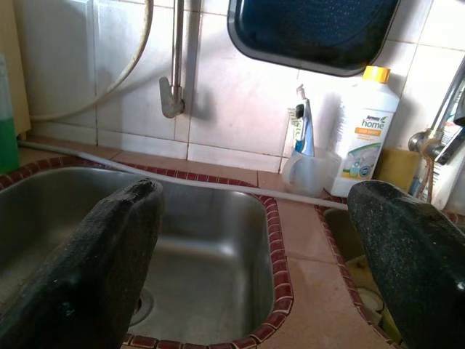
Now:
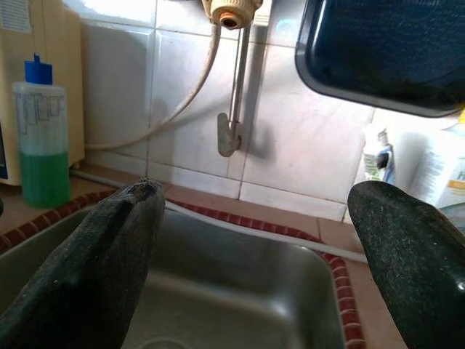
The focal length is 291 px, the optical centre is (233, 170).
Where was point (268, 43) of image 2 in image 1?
[202, 11]
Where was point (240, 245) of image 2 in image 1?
[189, 197]
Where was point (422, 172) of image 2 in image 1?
[337, 123]
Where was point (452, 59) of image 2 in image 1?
[353, 25]
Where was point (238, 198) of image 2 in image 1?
[186, 158]
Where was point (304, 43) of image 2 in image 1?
[233, 11]
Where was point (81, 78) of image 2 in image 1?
[18, 47]
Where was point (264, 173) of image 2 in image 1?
[207, 134]
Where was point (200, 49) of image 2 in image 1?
[138, 17]
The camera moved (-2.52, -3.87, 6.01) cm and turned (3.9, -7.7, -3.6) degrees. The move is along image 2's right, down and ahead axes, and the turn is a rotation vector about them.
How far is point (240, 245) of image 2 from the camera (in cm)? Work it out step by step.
Same point in image 1: (189, 197)
Lens distortion: small
With the camera's turn undone = (189, 197) rotated by (-3.9, 7.7, 3.6) degrees = (226, 215)
Disparity in y = 215 - 245 = -30 px
Pixels from centre = 215 - 170 = 45 px
Depth = (focal length * move down - pixels from centre * move ahead) / disparity = (291 * (-3.87) - 45 * 6.01) / (-30) = (-1126.17 - 270.45) / (-30) = -1396.62 / (-30) = 46.6 cm
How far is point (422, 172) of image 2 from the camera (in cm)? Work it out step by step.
Same point in image 1: (337, 123)
Lens distortion: small
With the camera's turn undone = (337, 123) rotated by (-3.9, 7.7, 3.6) degrees = (385, 149)
Disparity in x = 385 - 422 = -37 px
Pixels from centre = 385 - 233 = 152 px
Depth = (focal length * move right - pixels from centre * move ahead) / disparity = (291 * (-2.52) - 152 * 6.01) / (-37) = (-733.32 - 913.52) / (-37) = -1646.84 / (-37) = 44.5 cm
